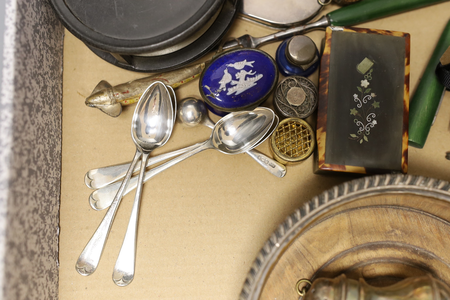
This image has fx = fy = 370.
breadth of the tortoiseshell box seen at (x=363, y=100) ... 0.052 m.
the silver teaspoon seen at (x=148, y=141) maximum length ... 0.124 m.
the blue enamel oval box seen at (x=239, y=79) measured width ... 0.046 m.
the silver fish charm seen at (x=136, y=89) to the silver filigree round box seen at (x=296, y=97) straight line ... 0.095 m.
length estimate for the tortoiseshell box seen at (x=363, y=100) ... 0.084 m.
the silver filigree round box seen at (x=296, y=97) aperture needed ... 0.026 m.
estimated width of the brass lattice lid seen at (x=292, y=141) ... 0.028 m.
